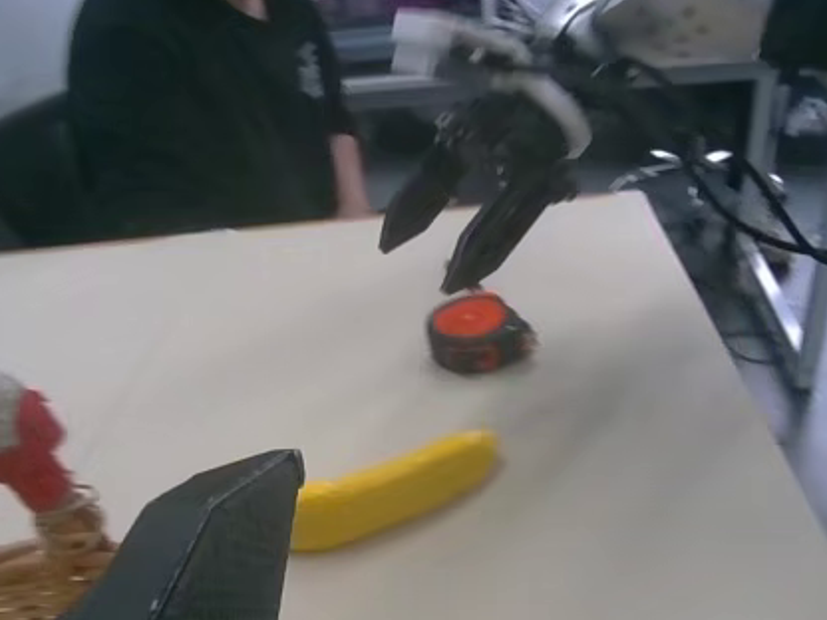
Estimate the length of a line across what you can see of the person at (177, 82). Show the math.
Real span ≈ 35.7 cm
Edge pixels: (66, 93), (339, 68)
Apparent span = √((339 − 66)² + (93 − 68)²) = 274 px
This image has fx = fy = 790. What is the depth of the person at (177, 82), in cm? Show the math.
Distance = focal length × real span / apparent span = 790 × 35.7 / 274 = 102.9 cm
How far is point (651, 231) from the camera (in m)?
0.667
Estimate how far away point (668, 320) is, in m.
0.540
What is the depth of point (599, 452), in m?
0.427
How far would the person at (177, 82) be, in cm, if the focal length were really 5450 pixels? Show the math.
Distance = focal length × real span / apparent span = 5450 × 35.7 / 274 = 710.1 cm
